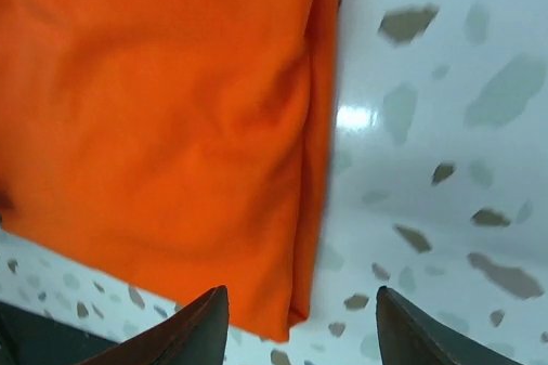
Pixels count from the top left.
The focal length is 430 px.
<question>Which way is the orange t-shirt seen at [155, 117] from the gripper, left or right?</question>
<answer>For alignment with the orange t-shirt seen at [155, 117], the direction of travel is left.</answer>
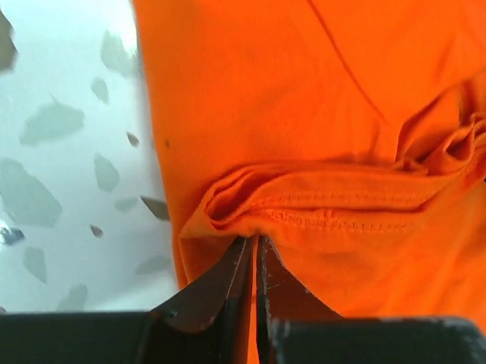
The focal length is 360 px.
<question>Which way is the orange cloth seen at [342, 79] from the gripper, left or right?</question>
<answer>For alignment with the orange cloth seen at [342, 79], the direction of travel is right.</answer>
